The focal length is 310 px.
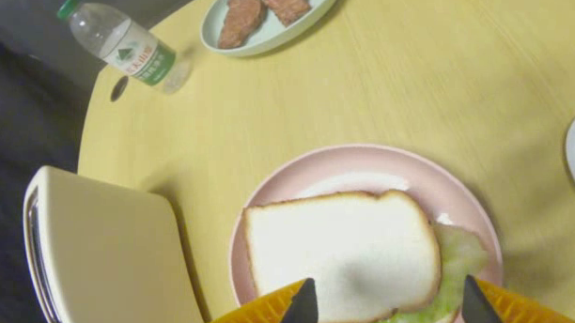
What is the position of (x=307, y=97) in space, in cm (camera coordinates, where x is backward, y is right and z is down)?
(-30.3, 1.8, -7.3)

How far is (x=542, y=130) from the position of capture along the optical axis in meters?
0.180

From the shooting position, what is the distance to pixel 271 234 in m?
0.229

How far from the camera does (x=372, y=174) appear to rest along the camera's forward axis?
225 mm

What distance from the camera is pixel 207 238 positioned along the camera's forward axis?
30.9 cm

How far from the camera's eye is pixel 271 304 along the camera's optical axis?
0.123 metres

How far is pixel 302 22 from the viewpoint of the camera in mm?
309

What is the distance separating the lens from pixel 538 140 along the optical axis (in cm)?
17.9

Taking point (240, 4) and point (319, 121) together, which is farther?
point (240, 4)

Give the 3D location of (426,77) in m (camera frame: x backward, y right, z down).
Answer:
(-0.248, 0.120, -0.089)

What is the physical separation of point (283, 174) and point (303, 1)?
25.0 centimetres

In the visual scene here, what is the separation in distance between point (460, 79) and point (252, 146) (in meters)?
0.213

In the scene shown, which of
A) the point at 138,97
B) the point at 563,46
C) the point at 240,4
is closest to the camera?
the point at 563,46

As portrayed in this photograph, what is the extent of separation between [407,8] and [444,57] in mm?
96

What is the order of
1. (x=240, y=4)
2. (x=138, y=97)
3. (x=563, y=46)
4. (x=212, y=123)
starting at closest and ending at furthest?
(x=563, y=46) → (x=212, y=123) → (x=240, y=4) → (x=138, y=97)

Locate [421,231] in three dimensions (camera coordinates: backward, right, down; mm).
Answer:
(-178, 83, 52)

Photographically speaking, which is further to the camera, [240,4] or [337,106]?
[240,4]

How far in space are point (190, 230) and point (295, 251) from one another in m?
0.160

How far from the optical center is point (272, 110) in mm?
318

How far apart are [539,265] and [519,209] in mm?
52

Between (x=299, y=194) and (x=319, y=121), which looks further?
(x=319, y=121)

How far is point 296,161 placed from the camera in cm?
23.8

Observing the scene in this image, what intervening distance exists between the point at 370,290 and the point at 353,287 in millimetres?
12
